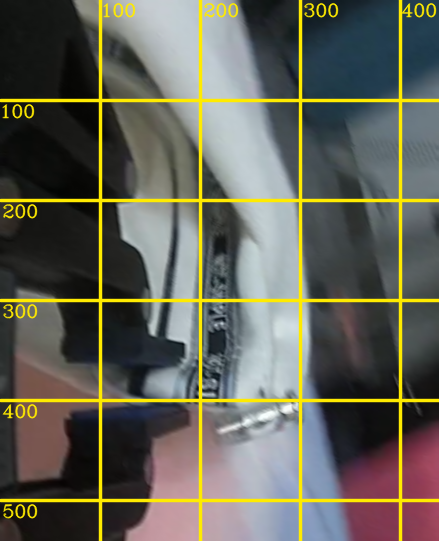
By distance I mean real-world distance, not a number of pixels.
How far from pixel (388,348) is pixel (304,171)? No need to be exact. 0.6 m
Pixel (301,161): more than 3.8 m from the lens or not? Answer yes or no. No
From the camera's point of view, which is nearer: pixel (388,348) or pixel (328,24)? Pixel (388,348)
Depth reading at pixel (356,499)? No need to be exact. 0.8 m
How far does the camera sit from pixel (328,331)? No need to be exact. 1.1 m
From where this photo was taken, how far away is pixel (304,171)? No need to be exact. 1.6 m
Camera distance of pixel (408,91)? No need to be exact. 1.6 m
